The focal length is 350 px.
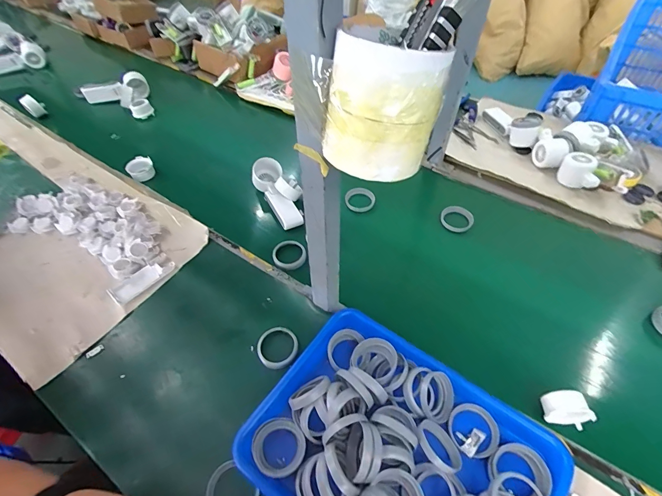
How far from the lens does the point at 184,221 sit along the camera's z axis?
700 millimetres

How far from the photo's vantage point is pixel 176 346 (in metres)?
0.55

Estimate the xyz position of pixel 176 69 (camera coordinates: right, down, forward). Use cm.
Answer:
(-55.4, -64.1, 125.2)

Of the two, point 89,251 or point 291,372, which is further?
point 89,251

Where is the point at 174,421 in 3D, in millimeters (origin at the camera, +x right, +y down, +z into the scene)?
(-212, 236, 475)

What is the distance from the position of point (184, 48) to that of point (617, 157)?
1.33m

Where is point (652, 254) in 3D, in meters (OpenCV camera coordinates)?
(0.579, 0.012, 0.630)

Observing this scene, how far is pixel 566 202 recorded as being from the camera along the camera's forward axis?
0.69 meters

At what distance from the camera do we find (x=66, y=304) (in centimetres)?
59.9

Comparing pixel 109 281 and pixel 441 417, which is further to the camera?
pixel 109 281

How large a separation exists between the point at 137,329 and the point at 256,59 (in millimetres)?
825

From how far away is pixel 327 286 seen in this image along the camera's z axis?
1.606ft

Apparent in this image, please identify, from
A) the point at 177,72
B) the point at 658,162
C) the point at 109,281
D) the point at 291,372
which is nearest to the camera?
the point at 291,372

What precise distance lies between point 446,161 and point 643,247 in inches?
15.62

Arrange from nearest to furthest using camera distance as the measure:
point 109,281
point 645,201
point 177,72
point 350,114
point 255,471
point 350,114 < point 255,471 < point 109,281 < point 645,201 < point 177,72

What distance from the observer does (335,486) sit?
386 millimetres

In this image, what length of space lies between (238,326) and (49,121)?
0.95 m

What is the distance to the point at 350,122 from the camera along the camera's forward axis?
0.811 feet

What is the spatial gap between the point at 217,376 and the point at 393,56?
0.47 meters

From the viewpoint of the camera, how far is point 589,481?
412 mm

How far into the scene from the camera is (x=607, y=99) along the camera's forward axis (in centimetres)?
86.5

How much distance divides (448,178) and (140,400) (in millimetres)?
711

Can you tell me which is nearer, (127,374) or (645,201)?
(127,374)
